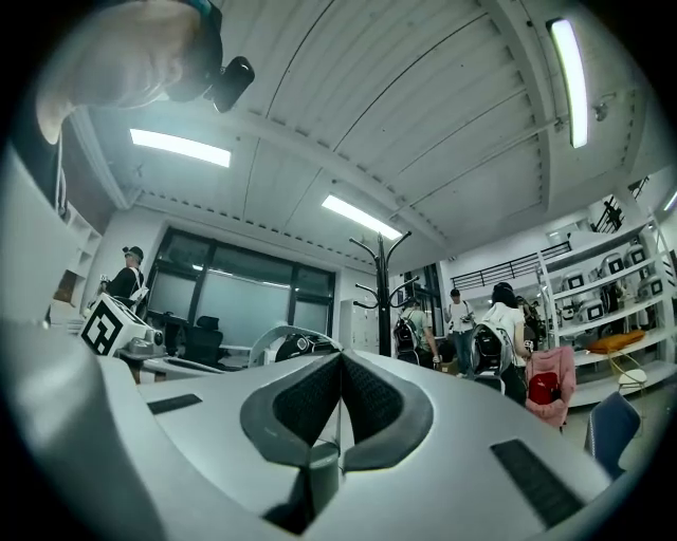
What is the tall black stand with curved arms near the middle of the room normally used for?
It is normally used for hanging up coats, hats and bags.
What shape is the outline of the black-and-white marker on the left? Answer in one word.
Square
Find which of the surface at [336, 204] and the surface at [268, 219] lies farther from the camera.
the surface at [268, 219]
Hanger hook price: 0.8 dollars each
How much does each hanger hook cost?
0.8 dollars
Is the coat rack at pixel [381, 286] nearer the camera than the surface at [215, 222] is? Write 1 for yes and 0 for no.
1
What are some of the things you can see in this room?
I can see people with backpacks, a black coat stand, white shelves, chairs and ceiling lights.
